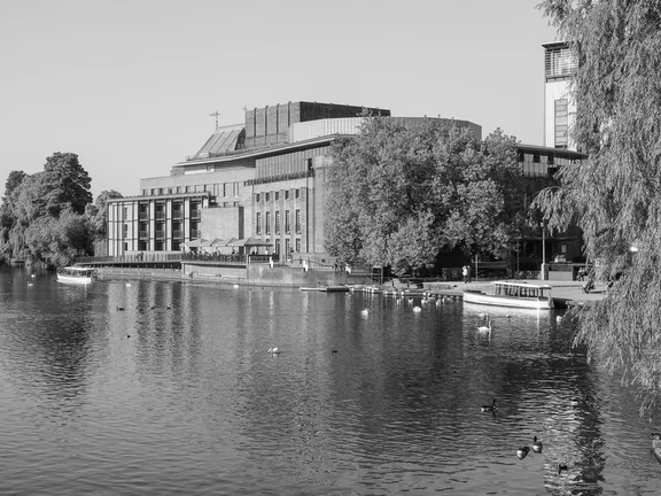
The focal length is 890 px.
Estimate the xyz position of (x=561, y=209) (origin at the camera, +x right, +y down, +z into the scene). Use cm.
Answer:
(766, -127, 2946)

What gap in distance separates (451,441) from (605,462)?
5788 mm

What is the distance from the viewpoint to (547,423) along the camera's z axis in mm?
37175

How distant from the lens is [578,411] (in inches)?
1534

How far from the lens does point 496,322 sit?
72411mm

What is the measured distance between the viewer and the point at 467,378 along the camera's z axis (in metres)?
47.3

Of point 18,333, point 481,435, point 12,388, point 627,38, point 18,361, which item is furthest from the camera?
point 18,333

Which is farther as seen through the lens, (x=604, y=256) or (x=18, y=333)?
(x=18, y=333)

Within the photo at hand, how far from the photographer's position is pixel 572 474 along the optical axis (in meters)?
30.5

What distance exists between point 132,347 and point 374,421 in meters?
27.4

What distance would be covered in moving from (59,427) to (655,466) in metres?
23.3

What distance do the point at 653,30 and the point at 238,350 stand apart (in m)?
38.1

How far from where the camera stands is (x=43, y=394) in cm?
4352

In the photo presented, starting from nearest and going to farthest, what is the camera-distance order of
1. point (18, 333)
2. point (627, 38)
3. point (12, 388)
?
point (627, 38), point (12, 388), point (18, 333)

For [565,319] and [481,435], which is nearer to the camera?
[481,435]

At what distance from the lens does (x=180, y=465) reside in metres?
31.6

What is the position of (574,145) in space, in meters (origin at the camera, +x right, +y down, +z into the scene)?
(7.94, -3.34, 28.93)

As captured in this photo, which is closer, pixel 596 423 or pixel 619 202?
pixel 619 202

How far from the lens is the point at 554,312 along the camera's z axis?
78.3 metres

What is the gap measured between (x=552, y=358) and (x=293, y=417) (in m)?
20.9

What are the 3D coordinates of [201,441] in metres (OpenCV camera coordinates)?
(-5.05, 7.56, 34.73)

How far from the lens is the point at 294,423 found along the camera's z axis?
37526mm

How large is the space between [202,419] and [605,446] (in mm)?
16496
